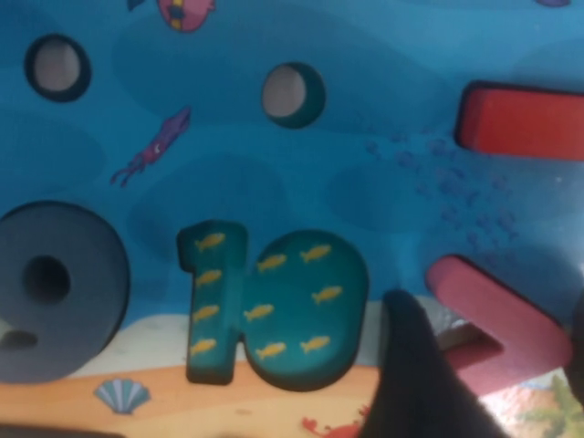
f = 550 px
**Find out if pixel (425, 57) is farther than 21 cm from the camera
a. Yes b. No**
b

**From this vantage point, how far off is pixel (312, 220)?
a. 11.6 cm b. 7.5 cm**
a

**Along the viewing direction, how far away is pixel (543, 385)?
a. 7.4 cm b. 12.8 cm**
b

**So how far away from us is pixel (520, 63) in this picture?
a. 6.8 cm b. 10.6 cm c. 4.3 cm**
b

**What is the true 3D distance from pixel (564, 71) to pixel (467, 279)?
a. 2.7 cm b. 4.5 cm**
b

**From where this photo was taken, how far away is pixel (467, 279)?
a. 11.7 cm b. 22.2 cm**
a

**Checking: how far is pixel (267, 123) from my camera right now?
a. 10.9 cm b. 3.7 cm c. 18.8 cm d. 6.4 cm**
a

**Looking at this photo, what's the depth of pixel (564, 71)?
a. 10.6 cm b. 22.8 cm**
a

